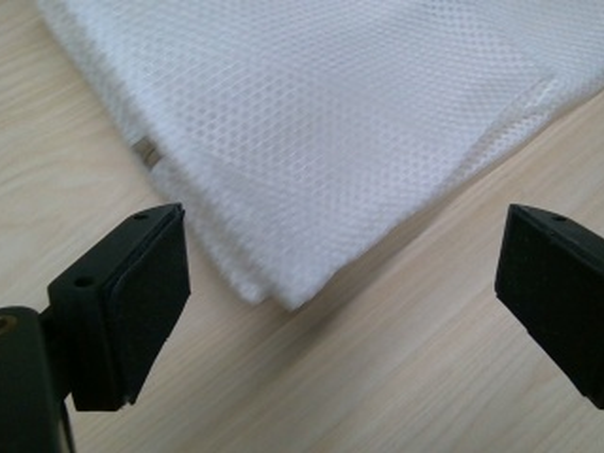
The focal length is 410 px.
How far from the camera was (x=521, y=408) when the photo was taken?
15.5cm

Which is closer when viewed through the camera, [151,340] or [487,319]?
[151,340]

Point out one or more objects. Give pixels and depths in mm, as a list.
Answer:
- cloth [342,104]: 179 mm

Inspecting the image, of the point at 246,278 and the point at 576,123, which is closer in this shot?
the point at 246,278

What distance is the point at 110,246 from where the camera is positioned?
0.08 metres

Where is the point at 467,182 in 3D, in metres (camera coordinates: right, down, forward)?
(0.074, -0.020, 0.181)

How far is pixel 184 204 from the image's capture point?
170 mm

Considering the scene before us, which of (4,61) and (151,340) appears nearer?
(151,340)

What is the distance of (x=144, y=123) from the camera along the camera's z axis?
0.17 meters

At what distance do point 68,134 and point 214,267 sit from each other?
3.34 inches

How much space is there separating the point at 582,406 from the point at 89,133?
0.757 feet

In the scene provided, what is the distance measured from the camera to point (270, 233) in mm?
161

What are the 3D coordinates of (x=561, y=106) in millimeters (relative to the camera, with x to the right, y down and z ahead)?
(128, -59, 196)

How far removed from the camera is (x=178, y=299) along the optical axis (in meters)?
0.10

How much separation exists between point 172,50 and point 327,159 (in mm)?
83

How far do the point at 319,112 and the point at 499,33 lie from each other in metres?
0.10

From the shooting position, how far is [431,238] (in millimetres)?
173

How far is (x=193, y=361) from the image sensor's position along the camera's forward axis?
0.15m
